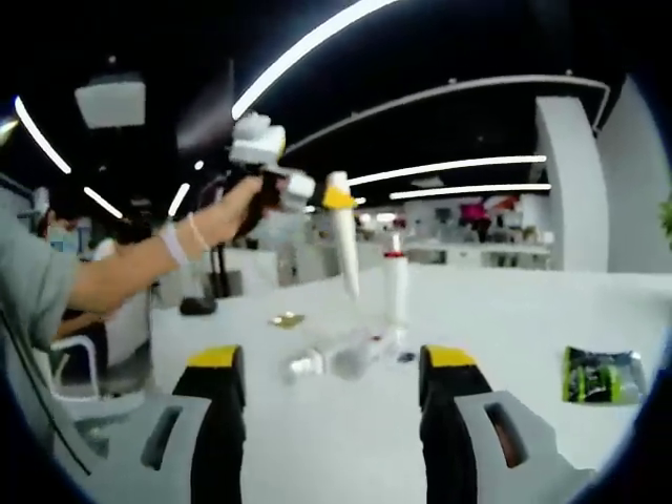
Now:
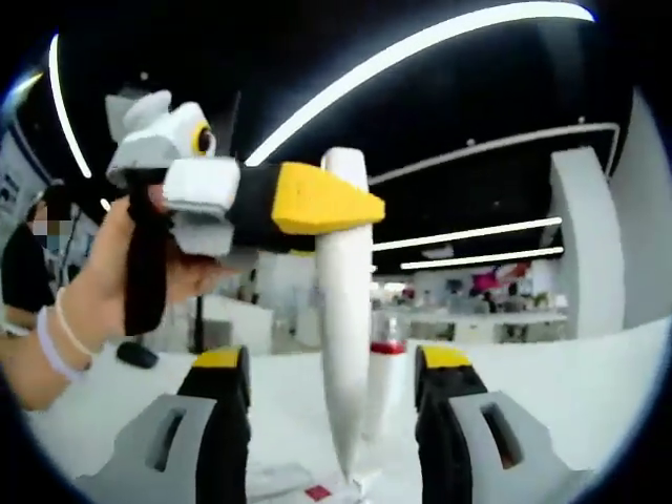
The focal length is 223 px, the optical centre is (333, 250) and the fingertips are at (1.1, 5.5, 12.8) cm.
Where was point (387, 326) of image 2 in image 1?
[391, 240]
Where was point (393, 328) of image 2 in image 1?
[396, 241]
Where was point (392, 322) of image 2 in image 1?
[395, 237]
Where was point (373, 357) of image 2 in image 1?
[383, 262]
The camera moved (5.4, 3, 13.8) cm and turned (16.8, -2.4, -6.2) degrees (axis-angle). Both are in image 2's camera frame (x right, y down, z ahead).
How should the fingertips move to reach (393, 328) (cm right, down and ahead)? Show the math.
In image 1: (396, 241)
Lens distortion: too large to triangulate
Estimated depth: about 22.4 cm
Right of the camera: about 6.4 cm
Down from the camera: about 8.3 cm
Offset = (right, down, depth) - fingertips = (6.4, 8.3, 22.4) - (1.1, 5.5, 12.8) = (5.3, 2.8, 9.6) cm
Is that point where the fingertips would close? no
